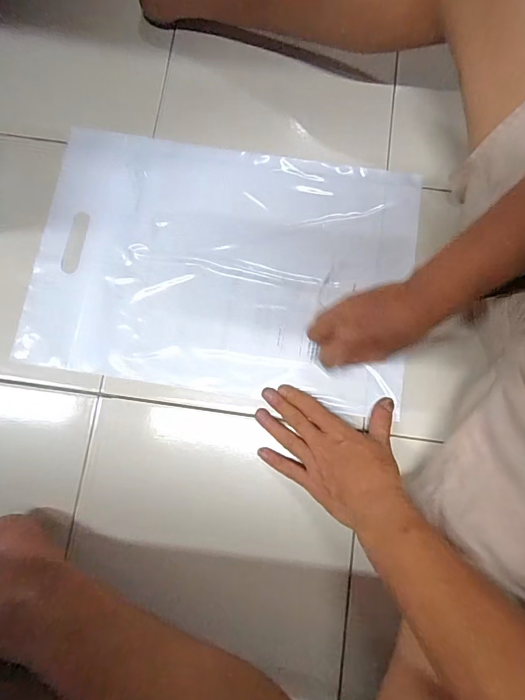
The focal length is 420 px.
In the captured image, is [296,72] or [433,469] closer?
[433,469]

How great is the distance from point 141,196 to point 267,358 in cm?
24.9

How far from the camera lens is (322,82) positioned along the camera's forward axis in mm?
513

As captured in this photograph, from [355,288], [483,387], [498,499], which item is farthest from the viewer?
[355,288]

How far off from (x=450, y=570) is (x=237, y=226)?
38.8cm

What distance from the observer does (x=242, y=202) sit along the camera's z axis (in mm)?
493

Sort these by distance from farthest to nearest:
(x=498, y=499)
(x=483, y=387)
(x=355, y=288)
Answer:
(x=355, y=288) → (x=483, y=387) → (x=498, y=499)

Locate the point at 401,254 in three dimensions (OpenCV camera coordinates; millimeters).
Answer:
(164, -114, 483)

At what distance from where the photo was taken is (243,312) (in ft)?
1.62

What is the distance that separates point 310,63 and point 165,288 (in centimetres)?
35.1

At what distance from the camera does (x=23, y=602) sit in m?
0.41

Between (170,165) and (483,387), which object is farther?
(170,165)

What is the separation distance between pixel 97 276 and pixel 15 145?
0.707ft

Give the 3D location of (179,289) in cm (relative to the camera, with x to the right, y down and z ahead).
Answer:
(-9.8, -7.3, 49.1)

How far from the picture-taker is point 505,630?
27.2 cm

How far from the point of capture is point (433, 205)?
503 mm

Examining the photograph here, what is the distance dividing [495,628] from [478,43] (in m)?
0.45

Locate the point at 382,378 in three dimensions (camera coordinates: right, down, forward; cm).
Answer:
(13.6, 3.0, 48.2)

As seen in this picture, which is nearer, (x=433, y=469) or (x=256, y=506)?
(x=433, y=469)

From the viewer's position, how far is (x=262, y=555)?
18.62 inches

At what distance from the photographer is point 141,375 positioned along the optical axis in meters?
0.49

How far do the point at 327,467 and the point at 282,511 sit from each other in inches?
3.58

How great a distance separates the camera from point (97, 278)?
495 mm
